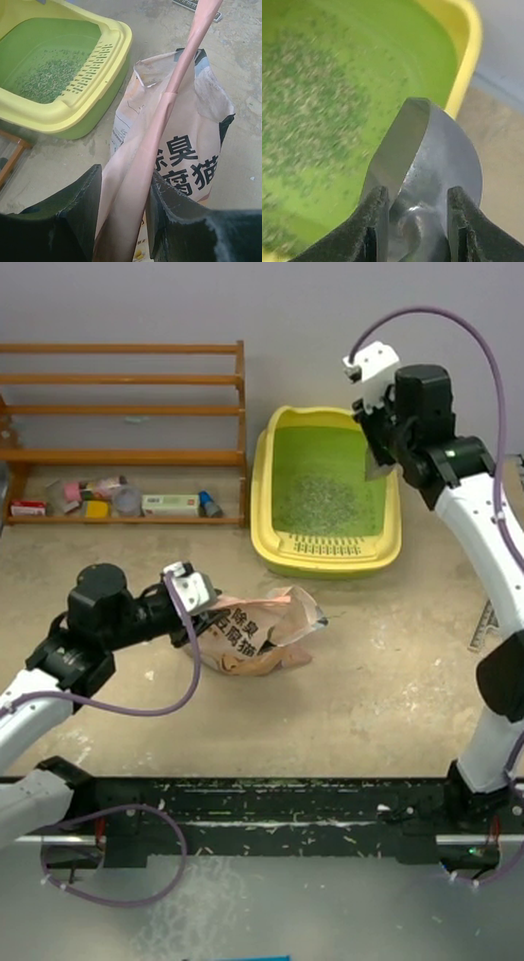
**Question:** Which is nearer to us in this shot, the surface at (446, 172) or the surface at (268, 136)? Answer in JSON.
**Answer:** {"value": "surface at (446, 172)"}

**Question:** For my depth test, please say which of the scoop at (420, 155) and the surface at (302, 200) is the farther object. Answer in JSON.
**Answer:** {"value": "surface at (302, 200)"}

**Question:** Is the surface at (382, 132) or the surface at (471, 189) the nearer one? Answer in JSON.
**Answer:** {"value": "surface at (471, 189)"}

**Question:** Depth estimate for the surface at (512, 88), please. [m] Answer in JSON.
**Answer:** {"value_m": 0.55}

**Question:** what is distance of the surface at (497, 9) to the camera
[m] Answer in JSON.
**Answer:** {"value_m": 0.44}

